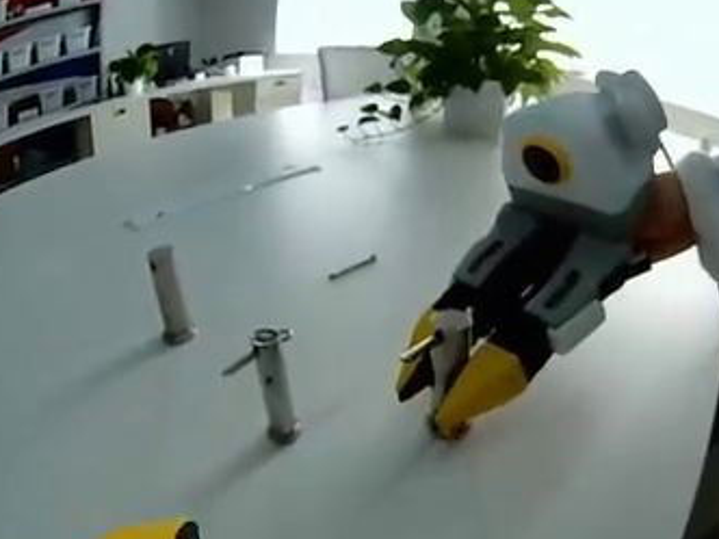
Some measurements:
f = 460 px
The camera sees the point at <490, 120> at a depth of 0.903 m.
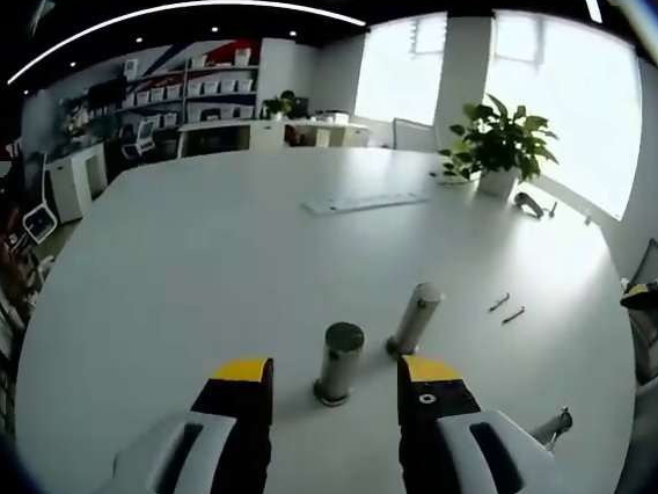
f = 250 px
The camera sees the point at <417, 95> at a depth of 2.738 m.
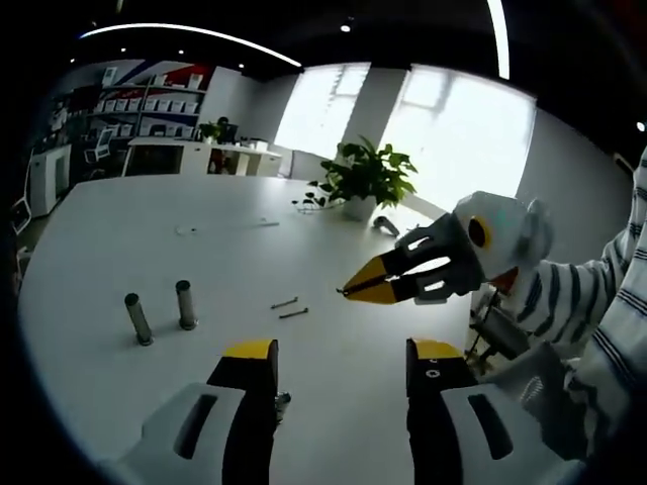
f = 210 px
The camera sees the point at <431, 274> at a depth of 0.185 m.
